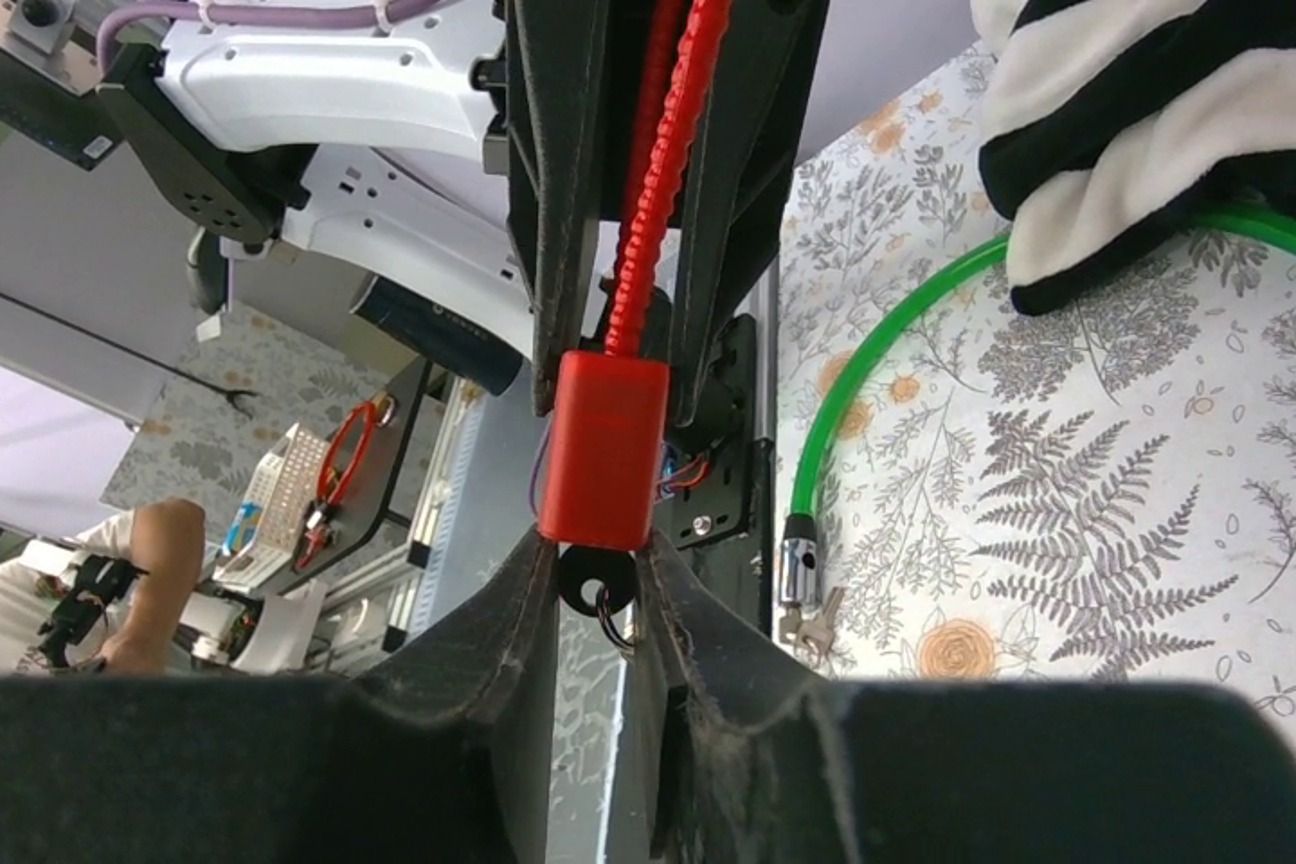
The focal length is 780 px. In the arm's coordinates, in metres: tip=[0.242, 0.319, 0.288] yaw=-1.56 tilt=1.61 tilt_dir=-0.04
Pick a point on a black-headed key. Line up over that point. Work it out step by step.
Black-headed key: pixel (593, 580)
Going straight down, the gripper lands at: (1168, 841)
Offset right in the image ≈ 0.002 m
Offset up in the image ≈ -0.012 m, ignoring height (the point only appears above the landing spot because of the viewpoint)
Image right, in the arm's axes = (cos(yaw), sin(yaw)) = (cos(-1.56), sin(-1.56)) = (0.011, -1.000)
Image up, in the arm's axes = (-sin(yaw), cos(yaw)) = (1.000, 0.011)
Move = offset right · image right + offset up · image up = 0.002 · (0.011, -1.000) + (-0.012) · (1.000, 0.011) = (-0.012, -0.002) m
Goal = tip + move = (0.242, 0.319) + (-0.012, -0.002) = (0.230, 0.317) m
Distance to move = √((-0.012)² + (-0.002)²) = 0.012 m
Lined up to begin with (within 0.02 m)? 0.012 < 0.02, so yes
